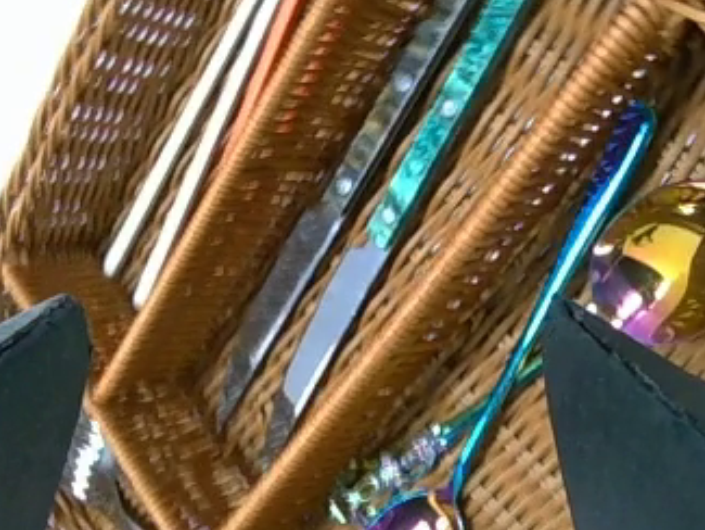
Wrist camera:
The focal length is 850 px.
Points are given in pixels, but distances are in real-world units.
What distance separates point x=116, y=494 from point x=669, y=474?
38 cm
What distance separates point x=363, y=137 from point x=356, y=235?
4 cm
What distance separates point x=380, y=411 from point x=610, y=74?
15 cm
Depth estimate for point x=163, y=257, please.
40 cm
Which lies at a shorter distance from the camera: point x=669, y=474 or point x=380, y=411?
Point x=669, y=474
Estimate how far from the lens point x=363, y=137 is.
32 cm
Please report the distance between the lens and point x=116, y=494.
43 cm
